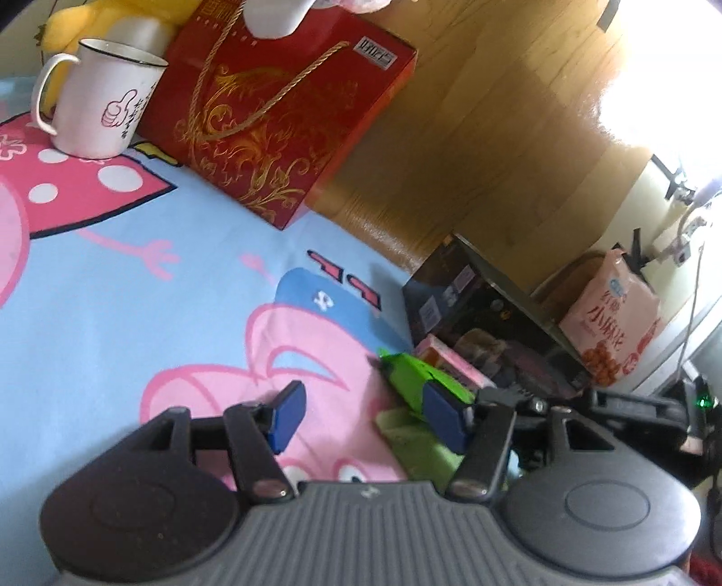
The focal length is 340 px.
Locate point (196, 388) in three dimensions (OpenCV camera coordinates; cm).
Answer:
(-7.4, 3.4, 12.6)

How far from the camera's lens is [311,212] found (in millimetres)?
364

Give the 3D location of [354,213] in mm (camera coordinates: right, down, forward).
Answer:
(-20, -119, 411)

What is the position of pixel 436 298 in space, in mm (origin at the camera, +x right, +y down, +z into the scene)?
(58, -9, 290)

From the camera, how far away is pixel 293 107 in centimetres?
23.1

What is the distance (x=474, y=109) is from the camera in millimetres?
331

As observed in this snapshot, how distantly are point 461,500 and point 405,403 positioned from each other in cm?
15.3

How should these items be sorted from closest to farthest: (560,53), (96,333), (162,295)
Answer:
(96,333) → (162,295) → (560,53)

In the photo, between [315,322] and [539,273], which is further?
[539,273]

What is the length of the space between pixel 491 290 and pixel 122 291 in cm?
24.1

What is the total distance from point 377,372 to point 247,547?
0.581 ft

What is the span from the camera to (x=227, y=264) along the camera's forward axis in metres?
0.198

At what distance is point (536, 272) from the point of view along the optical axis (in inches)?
18.28

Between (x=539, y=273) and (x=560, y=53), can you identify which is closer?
(x=560, y=53)

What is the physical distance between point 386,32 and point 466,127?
0.585 ft

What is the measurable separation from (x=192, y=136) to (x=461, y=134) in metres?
0.295

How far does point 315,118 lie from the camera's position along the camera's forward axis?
9.32 inches

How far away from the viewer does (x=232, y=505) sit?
0.052m

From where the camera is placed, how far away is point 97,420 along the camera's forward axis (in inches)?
3.39

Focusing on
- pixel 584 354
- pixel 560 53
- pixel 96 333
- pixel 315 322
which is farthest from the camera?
pixel 584 354

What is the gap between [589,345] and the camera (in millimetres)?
438

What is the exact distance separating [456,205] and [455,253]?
13.6 cm

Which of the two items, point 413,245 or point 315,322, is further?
point 413,245
